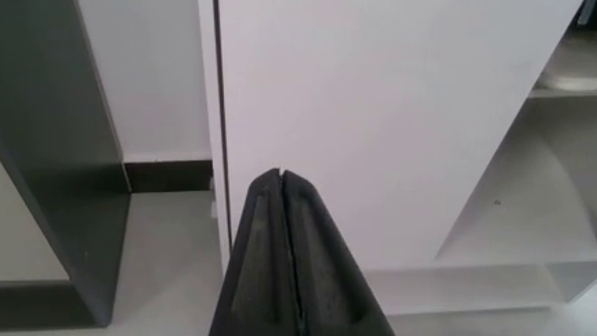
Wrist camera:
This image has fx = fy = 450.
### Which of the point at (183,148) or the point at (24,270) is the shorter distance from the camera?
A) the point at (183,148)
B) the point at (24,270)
B) the point at (24,270)

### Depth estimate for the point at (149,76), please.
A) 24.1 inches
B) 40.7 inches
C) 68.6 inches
A) 24.1 inches

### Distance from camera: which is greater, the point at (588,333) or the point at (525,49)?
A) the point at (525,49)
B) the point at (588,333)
B) the point at (588,333)

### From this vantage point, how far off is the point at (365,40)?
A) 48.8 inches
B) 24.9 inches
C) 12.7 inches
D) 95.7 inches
C) 12.7 inches

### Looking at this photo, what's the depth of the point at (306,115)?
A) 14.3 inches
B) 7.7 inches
A) 14.3 inches

